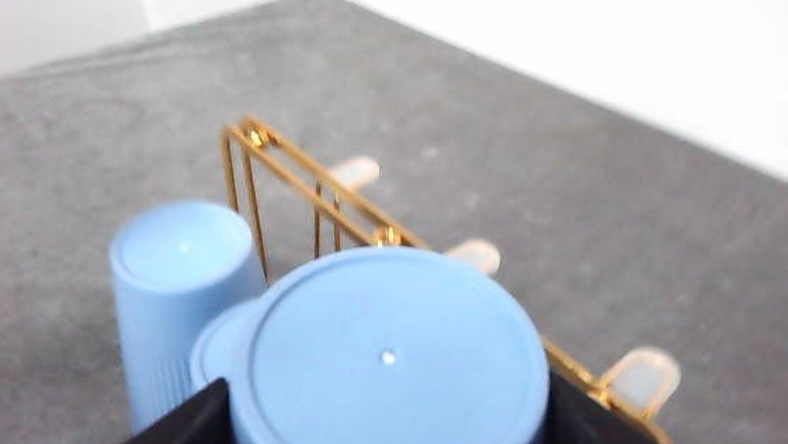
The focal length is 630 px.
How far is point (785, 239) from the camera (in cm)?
50.0
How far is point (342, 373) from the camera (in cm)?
10.6
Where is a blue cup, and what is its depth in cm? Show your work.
Location: (386, 370)
Opposite edges: (232, 415), (542, 415)
Apparent span = 542 - 232 = 310 px
Real span ≈ 4.9 cm
Distance from the camera = focal length × real span / apparent span = 630 × 4.9 / 310 = 10.0 cm
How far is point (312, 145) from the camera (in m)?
0.613
